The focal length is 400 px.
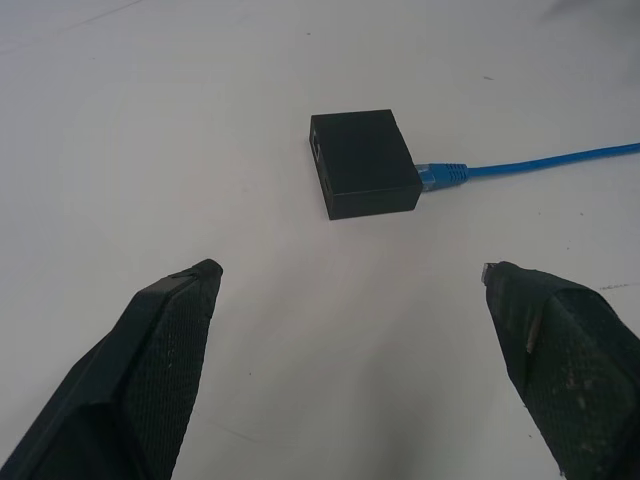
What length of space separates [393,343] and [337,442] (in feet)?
0.138

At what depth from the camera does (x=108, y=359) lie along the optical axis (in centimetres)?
6.1

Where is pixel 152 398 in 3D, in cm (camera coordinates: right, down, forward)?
(-2.7, 2.6, 6.4)

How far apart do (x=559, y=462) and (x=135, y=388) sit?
7.5 centimetres

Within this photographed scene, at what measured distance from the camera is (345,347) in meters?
0.154

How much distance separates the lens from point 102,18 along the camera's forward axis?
28.3 cm

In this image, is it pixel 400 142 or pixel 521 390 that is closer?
pixel 521 390

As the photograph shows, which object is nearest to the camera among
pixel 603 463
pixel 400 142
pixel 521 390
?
pixel 603 463

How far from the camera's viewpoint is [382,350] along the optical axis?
0.503ft

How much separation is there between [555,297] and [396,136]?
13.9 cm

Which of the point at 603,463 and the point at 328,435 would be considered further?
the point at 328,435

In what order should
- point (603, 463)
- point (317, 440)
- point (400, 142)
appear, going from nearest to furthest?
point (603, 463) → point (317, 440) → point (400, 142)

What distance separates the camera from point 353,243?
183 millimetres

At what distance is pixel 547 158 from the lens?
21.4 centimetres

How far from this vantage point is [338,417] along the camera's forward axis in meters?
0.139

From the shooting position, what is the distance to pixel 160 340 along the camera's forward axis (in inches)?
2.64

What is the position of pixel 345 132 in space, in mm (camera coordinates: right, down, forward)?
(13, -54, 194)

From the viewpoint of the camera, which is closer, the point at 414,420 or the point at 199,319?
the point at 199,319

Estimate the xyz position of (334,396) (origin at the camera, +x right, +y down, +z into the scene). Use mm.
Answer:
(5, 56, 142)

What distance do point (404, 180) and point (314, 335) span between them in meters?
0.081

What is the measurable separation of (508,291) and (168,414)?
74 millimetres

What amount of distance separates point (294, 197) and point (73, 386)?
14.8 cm

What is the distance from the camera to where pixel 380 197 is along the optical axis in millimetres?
182
